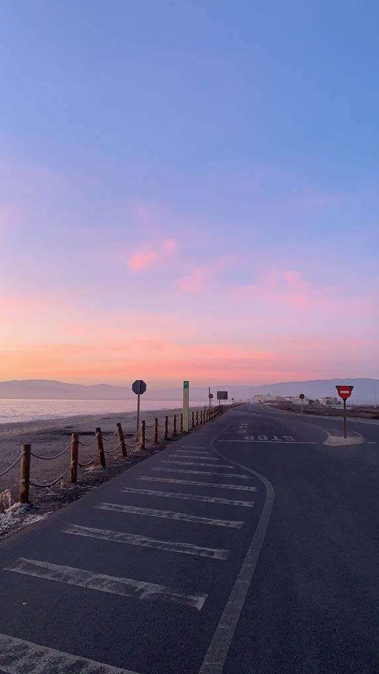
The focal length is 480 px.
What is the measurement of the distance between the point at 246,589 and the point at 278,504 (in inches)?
169

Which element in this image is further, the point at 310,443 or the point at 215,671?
the point at 310,443

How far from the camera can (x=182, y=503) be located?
9356 millimetres

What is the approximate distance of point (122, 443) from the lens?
1773 centimetres

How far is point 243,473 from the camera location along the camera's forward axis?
521 inches

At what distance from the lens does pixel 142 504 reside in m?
9.24

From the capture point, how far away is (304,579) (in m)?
5.46

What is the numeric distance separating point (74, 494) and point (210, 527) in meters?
4.10

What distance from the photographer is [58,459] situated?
19343 millimetres

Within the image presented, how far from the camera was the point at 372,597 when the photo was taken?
4.96 m

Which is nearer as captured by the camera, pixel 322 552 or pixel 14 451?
pixel 322 552

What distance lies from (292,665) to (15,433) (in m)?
34.3

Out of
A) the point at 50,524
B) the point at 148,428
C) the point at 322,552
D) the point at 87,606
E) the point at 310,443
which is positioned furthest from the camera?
the point at 148,428

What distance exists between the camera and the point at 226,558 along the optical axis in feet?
20.2

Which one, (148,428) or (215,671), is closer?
(215,671)

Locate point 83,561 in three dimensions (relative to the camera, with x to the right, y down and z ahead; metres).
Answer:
(-1.34, 2.87, 6.03)

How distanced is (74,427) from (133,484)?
31.4 m

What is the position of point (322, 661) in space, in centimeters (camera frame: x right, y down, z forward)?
(104, 255, 370)

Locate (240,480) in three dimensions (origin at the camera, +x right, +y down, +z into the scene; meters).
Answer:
(1.30, 3.69, 12.12)

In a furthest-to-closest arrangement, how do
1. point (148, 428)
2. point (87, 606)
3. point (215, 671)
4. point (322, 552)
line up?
point (148, 428)
point (322, 552)
point (87, 606)
point (215, 671)

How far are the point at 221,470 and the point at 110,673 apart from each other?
10351 millimetres

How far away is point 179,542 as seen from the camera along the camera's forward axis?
6848 mm

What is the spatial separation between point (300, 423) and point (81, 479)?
31.7 metres
